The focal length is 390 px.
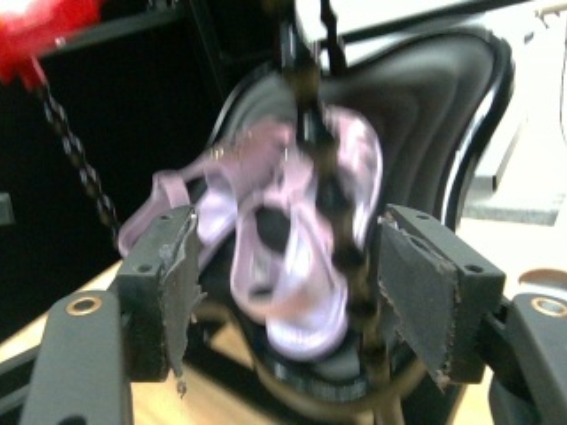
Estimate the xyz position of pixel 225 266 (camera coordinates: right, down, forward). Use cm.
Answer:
(-4.7, 4.3, 30.7)

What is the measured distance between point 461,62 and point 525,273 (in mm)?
210

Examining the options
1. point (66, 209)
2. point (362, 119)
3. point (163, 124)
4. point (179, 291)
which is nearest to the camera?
point (179, 291)

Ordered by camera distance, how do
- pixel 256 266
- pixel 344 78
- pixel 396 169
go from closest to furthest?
pixel 256 266 < pixel 396 169 < pixel 344 78

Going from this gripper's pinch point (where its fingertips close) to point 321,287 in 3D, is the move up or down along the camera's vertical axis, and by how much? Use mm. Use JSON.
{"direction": "down", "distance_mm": 32}

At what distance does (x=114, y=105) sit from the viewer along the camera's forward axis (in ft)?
3.98

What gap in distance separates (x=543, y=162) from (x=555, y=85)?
0.33 m

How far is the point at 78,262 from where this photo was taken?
117.2 cm

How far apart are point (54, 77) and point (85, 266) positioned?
1.906 ft

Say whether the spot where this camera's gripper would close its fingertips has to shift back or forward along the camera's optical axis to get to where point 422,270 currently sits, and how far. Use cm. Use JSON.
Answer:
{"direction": "back", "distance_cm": 3.2}

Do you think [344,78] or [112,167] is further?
[112,167]

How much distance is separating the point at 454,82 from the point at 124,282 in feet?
0.94

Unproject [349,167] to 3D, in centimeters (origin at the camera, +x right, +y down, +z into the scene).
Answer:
(4.4, -3.0, 26.0)

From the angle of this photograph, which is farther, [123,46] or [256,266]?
[123,46]

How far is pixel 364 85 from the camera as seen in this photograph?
34.1cm

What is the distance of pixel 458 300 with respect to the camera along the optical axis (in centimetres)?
7.0

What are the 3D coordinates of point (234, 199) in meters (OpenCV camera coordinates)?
(-0.041, -0.011, 0.318)

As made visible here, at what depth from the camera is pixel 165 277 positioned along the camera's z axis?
0.07 metres

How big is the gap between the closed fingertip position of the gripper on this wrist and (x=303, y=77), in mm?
54

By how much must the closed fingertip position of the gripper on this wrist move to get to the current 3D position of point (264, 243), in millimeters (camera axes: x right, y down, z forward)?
(-13, 14, 136)

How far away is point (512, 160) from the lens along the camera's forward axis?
1.84 m

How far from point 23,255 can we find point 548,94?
2056 mm

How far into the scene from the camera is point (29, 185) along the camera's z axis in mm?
1034

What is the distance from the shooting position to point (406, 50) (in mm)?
334

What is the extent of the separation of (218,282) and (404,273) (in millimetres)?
222

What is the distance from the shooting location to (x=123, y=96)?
1236 mm

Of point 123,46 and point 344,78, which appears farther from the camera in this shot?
point 123,46
